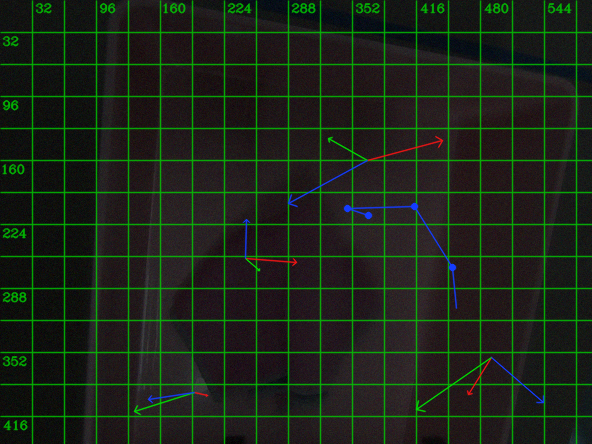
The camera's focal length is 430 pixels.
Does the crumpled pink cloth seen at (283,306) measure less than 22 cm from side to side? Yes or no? yes
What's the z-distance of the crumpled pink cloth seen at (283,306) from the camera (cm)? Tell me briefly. Looks like 29.4 cm.
